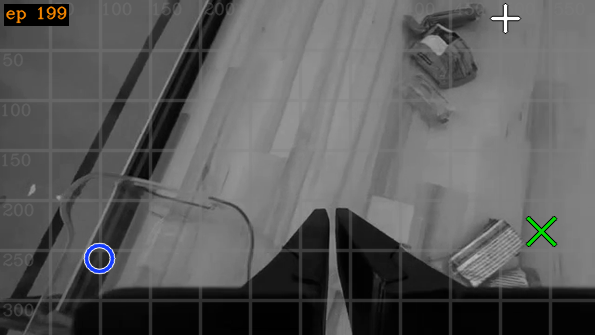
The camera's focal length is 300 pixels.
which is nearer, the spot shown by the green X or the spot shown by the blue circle Looks like the spot shown by the green X.
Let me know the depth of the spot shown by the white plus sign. The depth is 34.3 centimetres.
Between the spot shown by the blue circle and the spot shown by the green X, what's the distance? approx 43.5 centimetres
